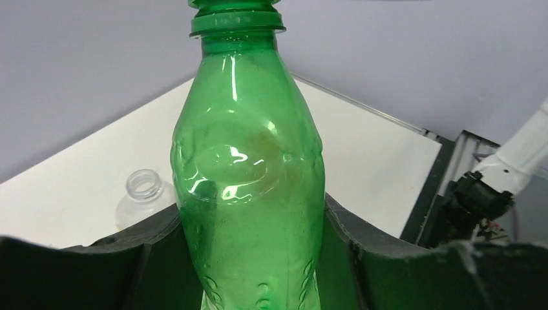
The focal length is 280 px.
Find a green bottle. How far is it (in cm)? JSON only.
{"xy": [248, 161], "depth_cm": 8.3}
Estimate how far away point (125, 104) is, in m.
0.72
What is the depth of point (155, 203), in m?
0.32
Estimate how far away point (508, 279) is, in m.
0.04
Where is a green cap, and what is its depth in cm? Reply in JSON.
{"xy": [225, 15], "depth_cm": 8.0}
